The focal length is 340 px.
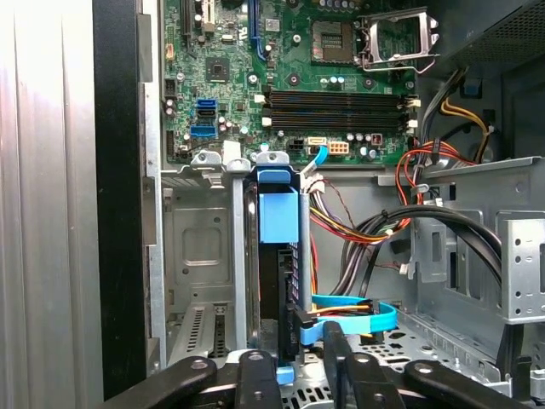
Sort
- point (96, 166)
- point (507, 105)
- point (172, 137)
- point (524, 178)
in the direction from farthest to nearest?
point (507, 105), point (172, 137), point (524, 178), point (96, 166)

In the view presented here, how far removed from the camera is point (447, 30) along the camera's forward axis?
0.304 metres

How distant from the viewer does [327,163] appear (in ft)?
1.095

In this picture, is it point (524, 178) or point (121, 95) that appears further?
point (524, 178)

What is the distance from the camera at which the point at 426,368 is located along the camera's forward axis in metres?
0.106

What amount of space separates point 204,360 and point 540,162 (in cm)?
22.7

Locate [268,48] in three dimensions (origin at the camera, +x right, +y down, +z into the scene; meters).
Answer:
(-0.004, -0.148, 0.310)

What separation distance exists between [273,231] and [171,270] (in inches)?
7.13

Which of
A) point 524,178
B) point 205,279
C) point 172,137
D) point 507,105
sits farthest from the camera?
point 507,105

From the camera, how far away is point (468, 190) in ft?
0.892

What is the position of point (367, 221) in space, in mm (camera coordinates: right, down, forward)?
(85, 11, 300)

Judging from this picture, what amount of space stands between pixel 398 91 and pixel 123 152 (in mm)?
287

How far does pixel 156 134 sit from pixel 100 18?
0.055 m

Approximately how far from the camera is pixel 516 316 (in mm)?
194

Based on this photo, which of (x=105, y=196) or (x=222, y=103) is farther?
(x=222, y=103)

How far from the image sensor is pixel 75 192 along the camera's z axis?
1.026 ft

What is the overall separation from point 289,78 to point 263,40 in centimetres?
4.4

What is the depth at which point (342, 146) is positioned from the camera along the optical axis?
0.321 m

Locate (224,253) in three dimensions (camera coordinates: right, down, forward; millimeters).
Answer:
(-47, 44, 331)

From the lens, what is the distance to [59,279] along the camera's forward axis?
31.1cm

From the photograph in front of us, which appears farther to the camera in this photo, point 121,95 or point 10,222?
point 10,222

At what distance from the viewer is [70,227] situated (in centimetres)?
31.2

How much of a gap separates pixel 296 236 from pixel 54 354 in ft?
0.918
